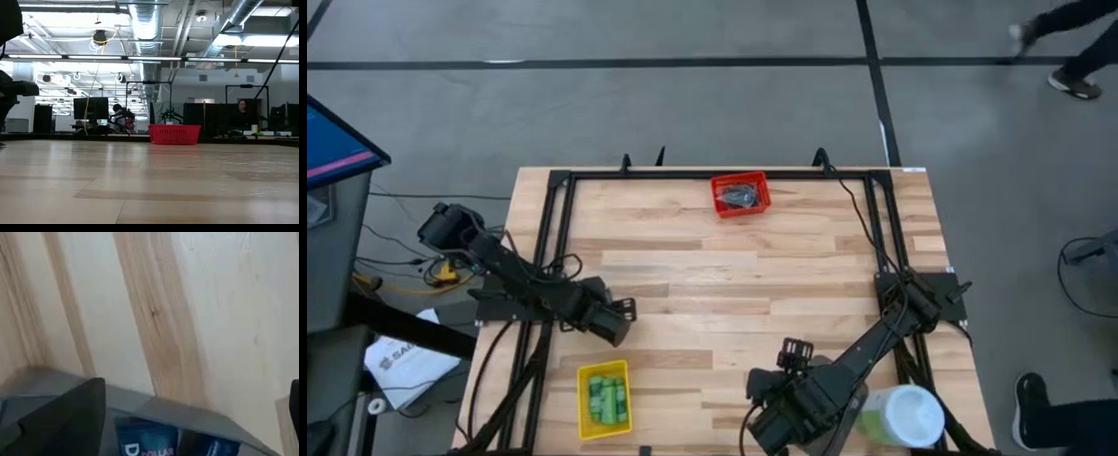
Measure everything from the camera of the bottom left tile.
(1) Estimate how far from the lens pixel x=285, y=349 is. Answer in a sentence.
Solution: Measured from the camera, pixel x=285, y=349 is 27.6 cm away.
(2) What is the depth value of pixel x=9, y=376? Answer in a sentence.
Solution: Pixel x=9, y=376 sits 24.9 cm from the camera.
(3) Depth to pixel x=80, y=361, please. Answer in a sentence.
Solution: Pixel x=80, y=361 lies at roughly 25.4 cm from the camera.
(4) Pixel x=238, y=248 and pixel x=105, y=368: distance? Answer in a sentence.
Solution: A straight line from pixel x=238, y=248 to pixel x=105, y=368 would be 12.9 cm long.
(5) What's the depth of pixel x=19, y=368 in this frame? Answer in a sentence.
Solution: Pixel x=19, y=368 is at a depth of 24.9 cm.
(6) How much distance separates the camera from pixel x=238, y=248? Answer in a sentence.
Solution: The distance from the camera to pixel x=238, y=248 is 25.4 cm.
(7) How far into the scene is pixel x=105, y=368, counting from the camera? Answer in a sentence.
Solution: The camera is separated from pixel x=105, y=368 by 25.7 cm.
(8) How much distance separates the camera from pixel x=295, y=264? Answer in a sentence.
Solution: In this image, the depth of pixel x=295, y=264 is roughly 26.3 cm.
